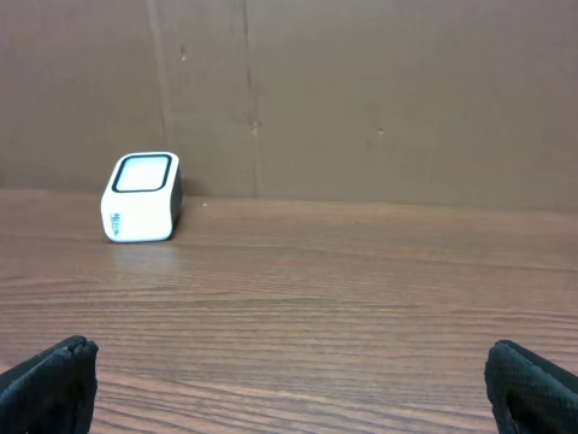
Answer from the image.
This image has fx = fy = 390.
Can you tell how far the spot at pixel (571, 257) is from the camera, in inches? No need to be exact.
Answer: 18
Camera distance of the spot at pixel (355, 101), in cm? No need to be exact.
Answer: 57
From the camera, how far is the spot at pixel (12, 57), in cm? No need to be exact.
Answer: 63
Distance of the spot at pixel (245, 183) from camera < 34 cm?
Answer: no
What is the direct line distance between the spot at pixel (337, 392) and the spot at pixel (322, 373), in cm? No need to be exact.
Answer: 2
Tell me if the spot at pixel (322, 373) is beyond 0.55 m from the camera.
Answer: no
